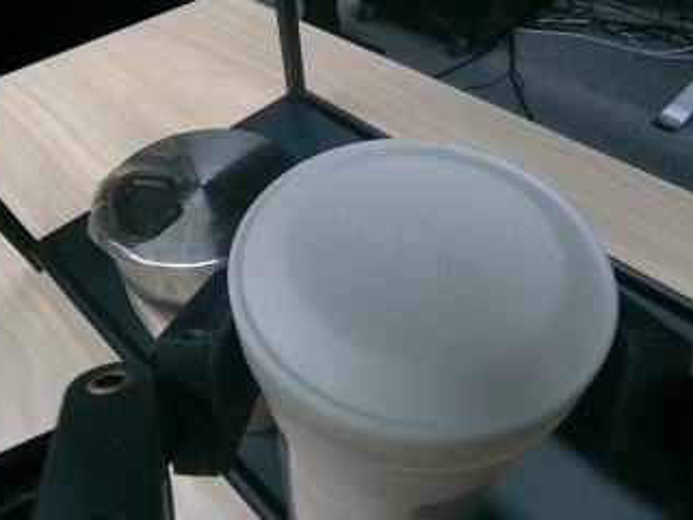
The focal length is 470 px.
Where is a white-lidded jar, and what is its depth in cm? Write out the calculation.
Location: (425, 293)
Opposite edges: (239, 328), (613, 328)
Apparent size = 613 - 239 = 374 px
Real size ≈ 5.3 cm
Distance from the camera = focal length × real size / apparent size = 470 × 5.3 / 374 = 6.7 cm
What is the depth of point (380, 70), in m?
0.471
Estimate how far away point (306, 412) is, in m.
0.061
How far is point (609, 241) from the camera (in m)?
0.324
